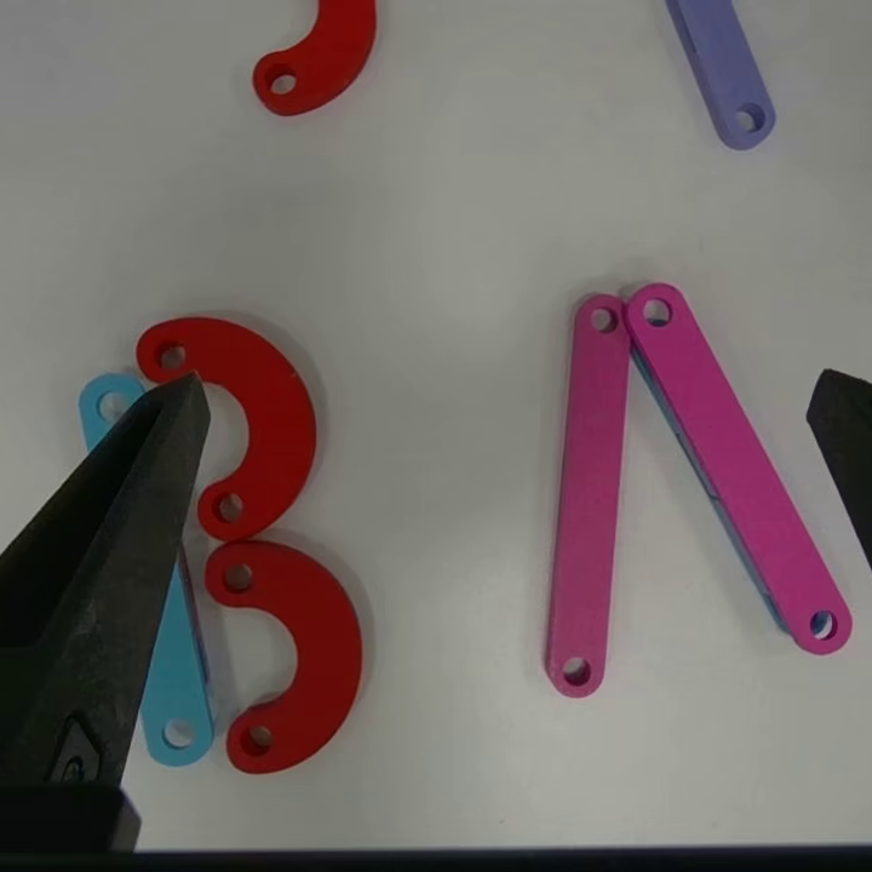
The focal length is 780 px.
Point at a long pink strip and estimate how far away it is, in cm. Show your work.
Position in the image: (727, 449)
Endpoints: (641, 290), (832, 651)
Size in the image = √((832 - 641)² + (651 - 290)²) = 408 px
Physical size ≈ 13.0 cm
Depth = focal length × physical size / size in the image = 780 × 13.0 / 408 = 24.9 cm
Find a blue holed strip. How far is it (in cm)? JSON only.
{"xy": [177, 710], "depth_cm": 23.4}
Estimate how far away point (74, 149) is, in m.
0.252
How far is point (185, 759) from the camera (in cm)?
23.4
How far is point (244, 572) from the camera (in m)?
0.245
